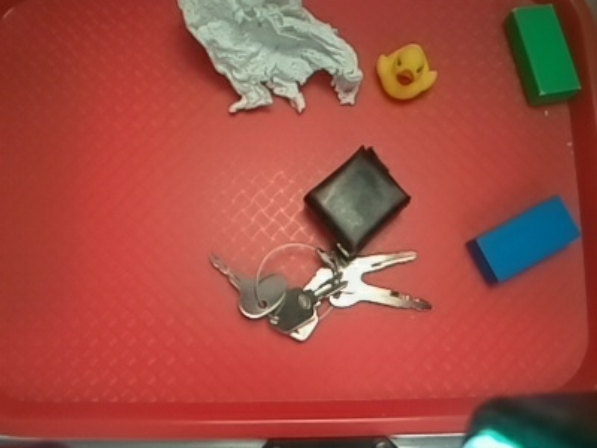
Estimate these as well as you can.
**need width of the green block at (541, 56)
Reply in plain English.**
1.4 inches, roughly.

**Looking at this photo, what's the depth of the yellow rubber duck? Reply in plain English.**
Approximately 11.7 inches.

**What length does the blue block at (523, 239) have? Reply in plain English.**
Best guess, 2.5 inches.

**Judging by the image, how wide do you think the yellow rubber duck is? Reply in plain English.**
My estimate is 1.2 inches.

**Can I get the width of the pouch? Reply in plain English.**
1.9 inches, roughly.

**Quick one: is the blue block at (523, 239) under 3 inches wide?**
yes

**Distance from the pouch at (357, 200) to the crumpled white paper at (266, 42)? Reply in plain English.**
Roughly 4.5 inches.

